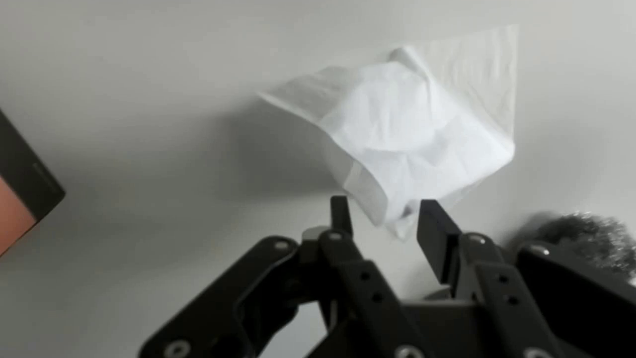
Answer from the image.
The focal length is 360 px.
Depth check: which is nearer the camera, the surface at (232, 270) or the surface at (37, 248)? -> surface at (232, 270)
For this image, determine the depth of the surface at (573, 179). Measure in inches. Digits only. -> 12.4
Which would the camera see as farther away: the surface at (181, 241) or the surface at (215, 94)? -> surface at (181, 241)
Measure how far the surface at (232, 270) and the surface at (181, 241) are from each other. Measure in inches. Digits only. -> 8.3
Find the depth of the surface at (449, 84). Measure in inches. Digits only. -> 10.2
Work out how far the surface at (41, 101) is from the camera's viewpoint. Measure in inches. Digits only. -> 9.2
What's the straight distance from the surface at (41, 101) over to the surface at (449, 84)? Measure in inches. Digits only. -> 10.7
